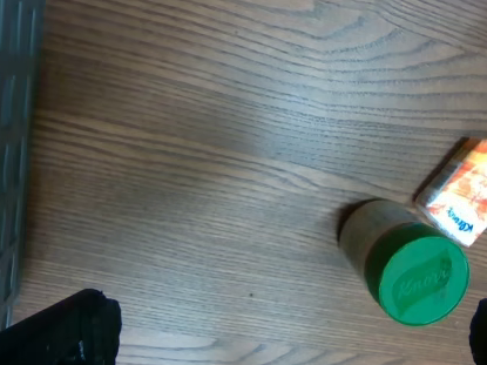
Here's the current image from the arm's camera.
Query: What's the approach distance from the fingertips to the jar?
[A] 38 centimetres
[B] 22 centimetres
[C] 13 centimetres
[D] 67 centimetres
Result: C
Query: Which way should the end effector shift to line up with the jar, left or right?
[A] right
[B] left
Result: A
Query: How far forward is the orange plastic packet, measured from the fingertips along where the gripper points?
[A] 8 centimetres
[B] 13 centimetres
[C] 20 centimetres
[D] 5 centimetres
Result: C
Query: Could you work out how far sideways the hand needs to shift to line up with the orange plastic packet?
[A] left 14 centimetres
[B] right 14 centimetres
Result: B
